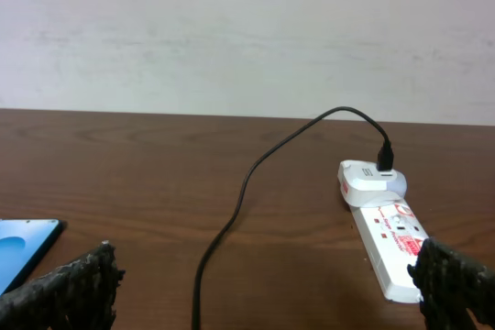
forward reach from the jaw tips to the white adapter at pixel (392, 232) - 17.8 cm
the phone at pixel (11, 247) z distance from camera - 29.7 cm
the white adapter at pixel (392, 232) side-to-side offset from the jaws - right by 13.5 cm
